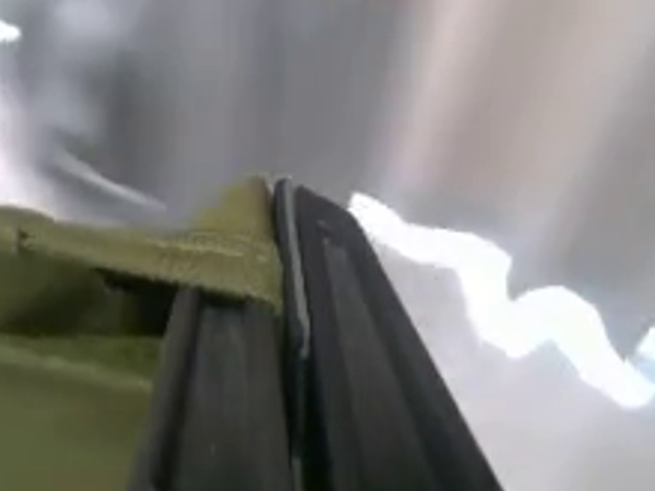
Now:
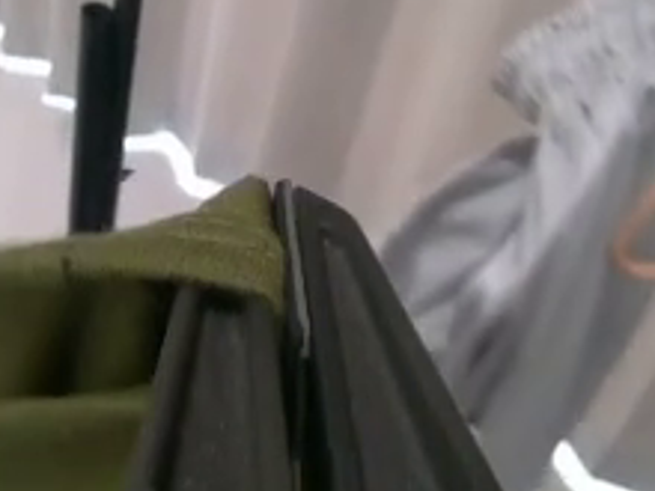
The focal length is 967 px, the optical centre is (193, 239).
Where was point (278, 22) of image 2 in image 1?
out of view
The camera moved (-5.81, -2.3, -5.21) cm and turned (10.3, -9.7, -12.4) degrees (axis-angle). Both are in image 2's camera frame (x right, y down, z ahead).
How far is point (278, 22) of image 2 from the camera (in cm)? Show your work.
Same point in image 1: out of view, so can't triangulate
Estimated depth ≈ 143.9 cm
